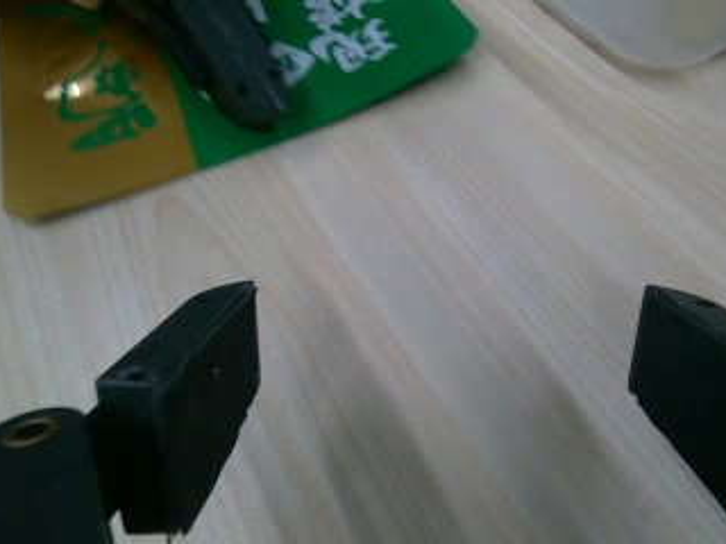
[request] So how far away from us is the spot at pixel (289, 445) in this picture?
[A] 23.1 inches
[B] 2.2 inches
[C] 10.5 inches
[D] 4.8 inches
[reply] [D]
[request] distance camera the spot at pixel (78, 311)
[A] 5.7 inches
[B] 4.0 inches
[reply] [A]
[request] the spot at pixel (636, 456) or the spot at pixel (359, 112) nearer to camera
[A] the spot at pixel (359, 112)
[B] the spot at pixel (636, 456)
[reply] [B]
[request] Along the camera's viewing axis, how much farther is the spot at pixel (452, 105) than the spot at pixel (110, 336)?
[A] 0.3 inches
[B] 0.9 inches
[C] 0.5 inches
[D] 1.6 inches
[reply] [B]
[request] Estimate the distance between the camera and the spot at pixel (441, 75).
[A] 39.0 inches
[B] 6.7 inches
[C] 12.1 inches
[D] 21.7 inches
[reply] [B]
